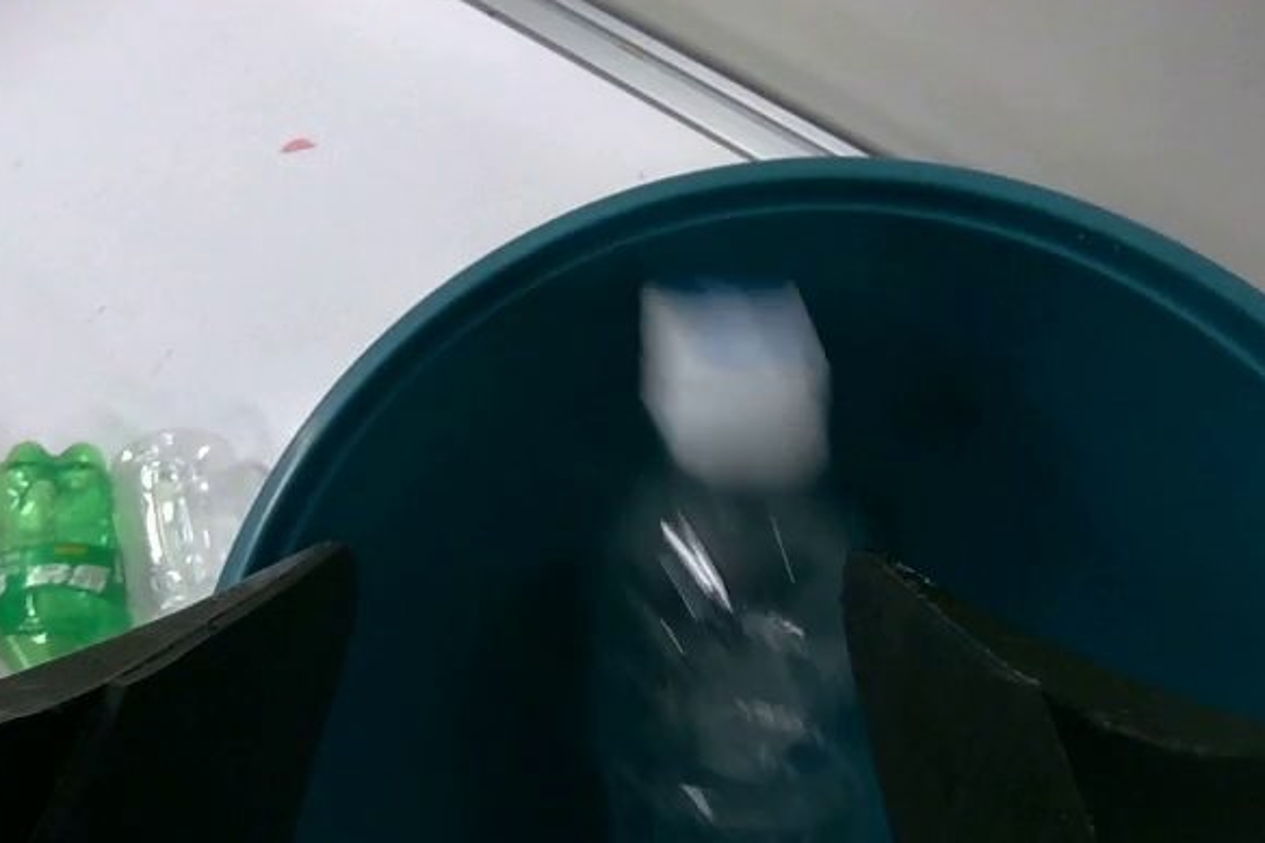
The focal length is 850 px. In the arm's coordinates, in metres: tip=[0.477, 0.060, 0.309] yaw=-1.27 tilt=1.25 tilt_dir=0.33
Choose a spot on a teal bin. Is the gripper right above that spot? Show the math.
Teal bin: at (1068, 417)
Spot straight below the gripper: (682, 710)
Gap right in the image ≈ 0.117 m
Gap up in the image ≈ 0.056 m
Image right, in the arm's axes = (cos(yaw), sin(yaw)) = (cos(-1.27), sin(-1.27)) = (0.296, -0.955)
Image up, in the arm's axes = (-sin(yaw), cos(yaw)) = (0.955, 0.296)
Move = gap right × image right + gap up × image up = 0.117 × (0.296, -0.955) + 0.056 × (0.955, 0.296) = (0.088, -0.095) m
Target = tip + move = (0.477, 0.060) + (0.088, -0.095) = (0.565, -0.035) m
Distance to move = √(0.088² + (-0.095)²) = 0.129 m
Lined up (within 0.02 m)? 0.129 ≥ 0.02, so no
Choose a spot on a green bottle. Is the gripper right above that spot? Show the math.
Green bottle: at (57, 590)
Spot straight below the gripper: (682, 710)
Gap right in the image ≈ -0.306 m
Gap up in the image ≈ 0.053 m
Image right, in the arm's axes = (cos(yaw), sin(yaw)) = (cos(-1.27), sin(-1.27)) = (0.296, -0.955)
Image up, in the arm's axes = (-sin(yaw), cos(yaw)) = (0.955, 0.296)
Move = gap right × image right + gap up × image up = -0.306 × (0.296, -0.955) + 0.053 × (0.955, 0.296) = (-0.040, 0.308) m
Target = tip + move = (0.477, 0.060) + (-0.040, 0.308) = (0.437, 0.368) m
Distance to move = √((-0.040)² + 0.308²) = 0.311 m
Lined up (within 0.02 m)? 0.311 ≥ 0.02, so no
